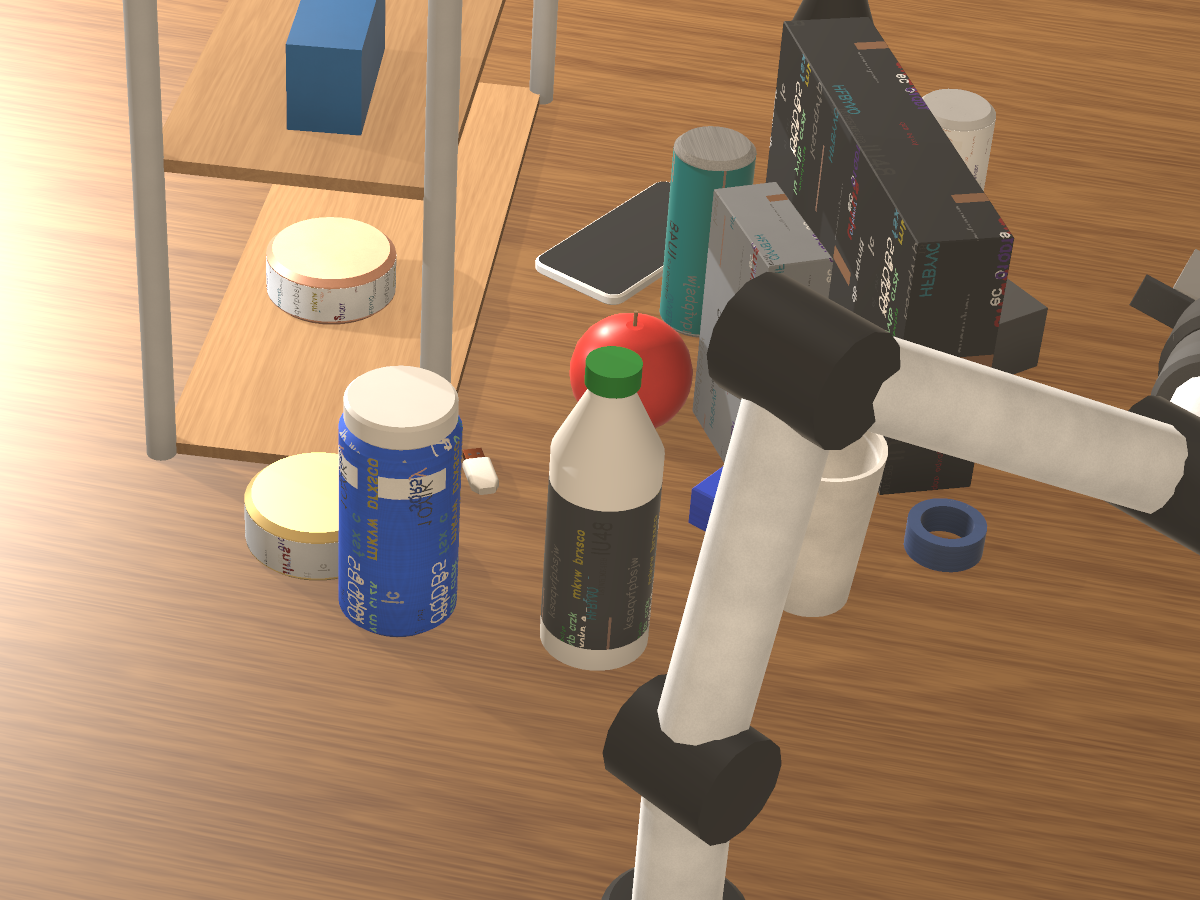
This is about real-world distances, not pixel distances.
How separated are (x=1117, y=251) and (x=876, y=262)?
0.348 meters

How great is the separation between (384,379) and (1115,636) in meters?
0.447

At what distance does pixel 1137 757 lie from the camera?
4.677ft

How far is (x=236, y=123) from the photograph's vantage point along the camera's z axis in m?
1.514

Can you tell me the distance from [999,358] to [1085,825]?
41.3cm

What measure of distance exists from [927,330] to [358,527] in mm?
360

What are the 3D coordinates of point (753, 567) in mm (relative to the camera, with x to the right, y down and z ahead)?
(67, 51, 1138)

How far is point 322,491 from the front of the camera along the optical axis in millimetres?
1518

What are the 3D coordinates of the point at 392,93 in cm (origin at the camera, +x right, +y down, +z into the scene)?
(-12.3, -21.1, 155.4)

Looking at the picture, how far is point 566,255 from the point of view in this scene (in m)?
1.793

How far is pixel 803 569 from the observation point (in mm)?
1483

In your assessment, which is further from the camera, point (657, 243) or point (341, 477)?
point (657, 243)

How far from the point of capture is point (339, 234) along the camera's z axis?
68.15 inches

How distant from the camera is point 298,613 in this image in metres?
1.482

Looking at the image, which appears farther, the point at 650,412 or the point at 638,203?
the point at 638,203

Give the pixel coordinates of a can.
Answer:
[690, 216]

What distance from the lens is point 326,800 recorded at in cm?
136.2

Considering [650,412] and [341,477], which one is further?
[650,412]
